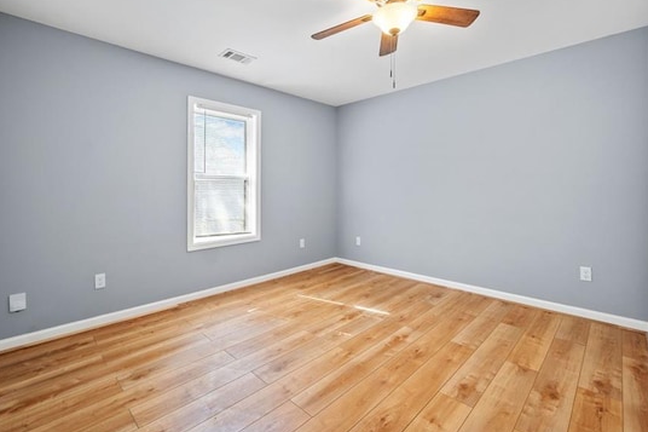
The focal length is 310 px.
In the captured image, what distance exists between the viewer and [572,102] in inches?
112

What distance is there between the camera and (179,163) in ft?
10.5

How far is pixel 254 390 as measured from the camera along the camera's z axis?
74.0 inches

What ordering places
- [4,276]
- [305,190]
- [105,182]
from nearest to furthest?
[4,276] → [105,182] → [305,190]

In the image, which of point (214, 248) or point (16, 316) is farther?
point (214, 248)

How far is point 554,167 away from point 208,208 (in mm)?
3619

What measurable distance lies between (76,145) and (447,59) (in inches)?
139

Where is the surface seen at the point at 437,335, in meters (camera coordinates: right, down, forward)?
(0.91, 0.96, 2.57)

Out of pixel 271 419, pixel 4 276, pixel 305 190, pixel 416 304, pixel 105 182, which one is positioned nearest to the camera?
pixel 271 419

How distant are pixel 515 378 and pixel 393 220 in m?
2.48

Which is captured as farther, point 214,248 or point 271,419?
point 214,248

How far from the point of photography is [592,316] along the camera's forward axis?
9.35 ft

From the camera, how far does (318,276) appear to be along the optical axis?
4.24 meters

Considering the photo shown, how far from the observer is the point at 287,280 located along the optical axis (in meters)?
4.10

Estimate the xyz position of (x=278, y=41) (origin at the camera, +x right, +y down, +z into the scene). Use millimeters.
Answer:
(-408, -1566, 2710)

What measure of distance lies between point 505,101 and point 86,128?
403cm

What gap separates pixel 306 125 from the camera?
4.46m

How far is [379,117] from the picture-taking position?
171 inches

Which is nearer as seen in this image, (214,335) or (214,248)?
(214,335)

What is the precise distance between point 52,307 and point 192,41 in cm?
250

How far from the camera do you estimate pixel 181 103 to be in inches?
125

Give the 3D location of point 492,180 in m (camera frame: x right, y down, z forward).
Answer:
(1.83, -0.39, 3.38)

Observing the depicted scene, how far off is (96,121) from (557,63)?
4259mm
